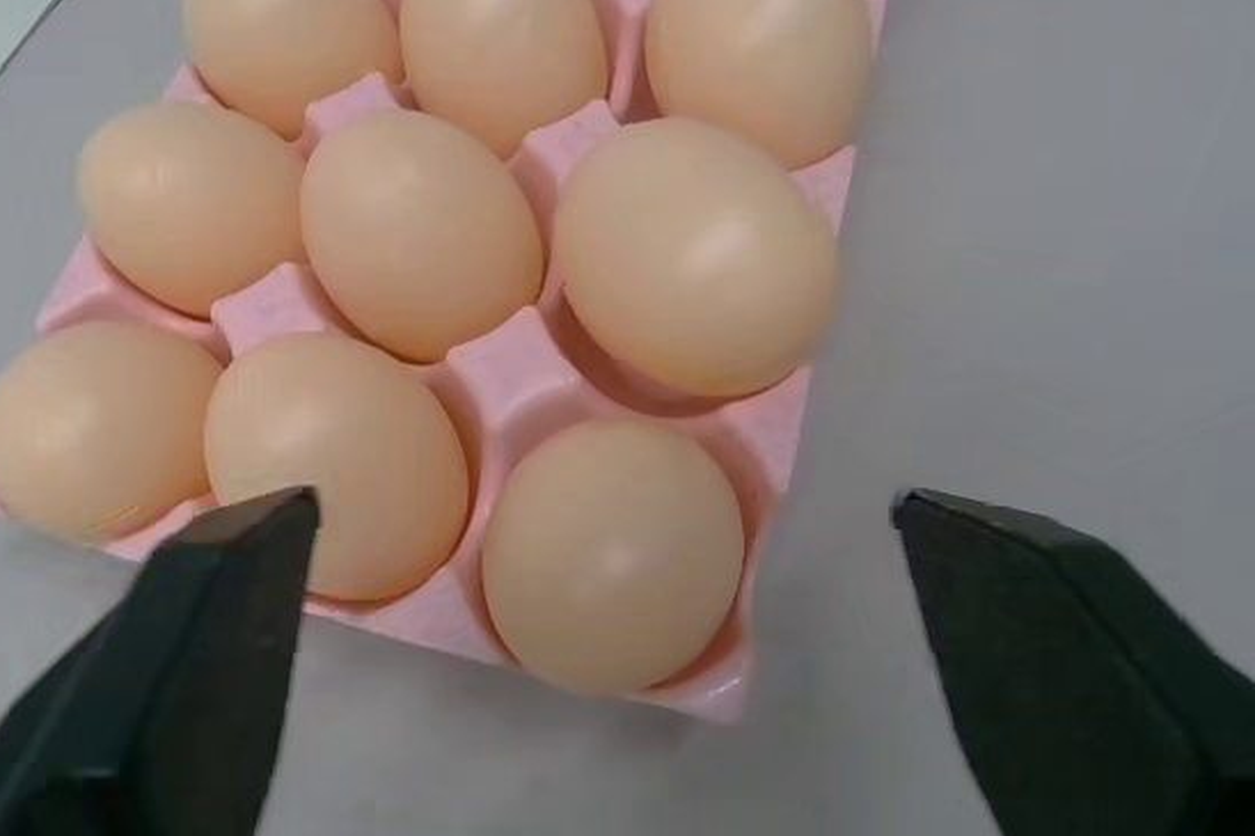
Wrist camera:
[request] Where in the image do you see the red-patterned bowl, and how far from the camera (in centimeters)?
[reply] This image doesn't seem to have a red-patterned bowl in it.
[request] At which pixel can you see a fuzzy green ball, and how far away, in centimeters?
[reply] I don't see any fuzzy green ball in this image.
